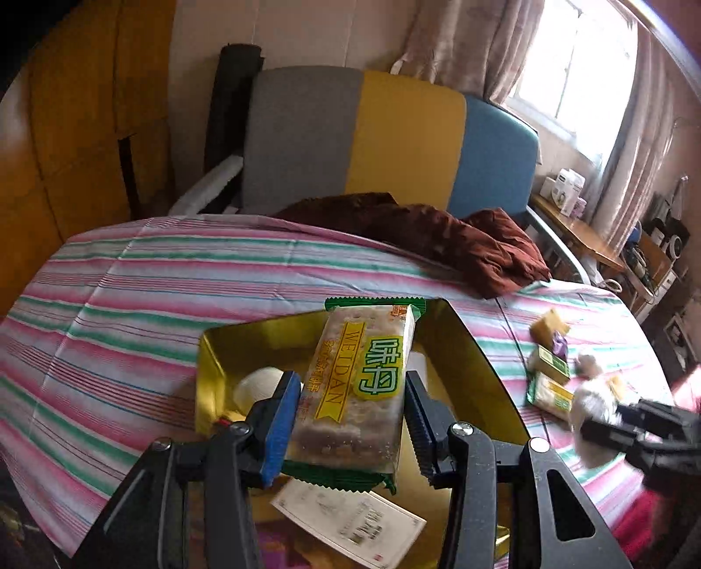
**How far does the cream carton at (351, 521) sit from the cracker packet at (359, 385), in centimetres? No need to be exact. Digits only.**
11

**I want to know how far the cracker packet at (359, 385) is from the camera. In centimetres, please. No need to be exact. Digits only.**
11

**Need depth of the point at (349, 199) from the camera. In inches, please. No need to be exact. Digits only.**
24

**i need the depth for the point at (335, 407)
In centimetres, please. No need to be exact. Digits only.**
11

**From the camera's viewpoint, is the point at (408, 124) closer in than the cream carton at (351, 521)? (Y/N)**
N

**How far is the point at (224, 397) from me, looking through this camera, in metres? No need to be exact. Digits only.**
0.24

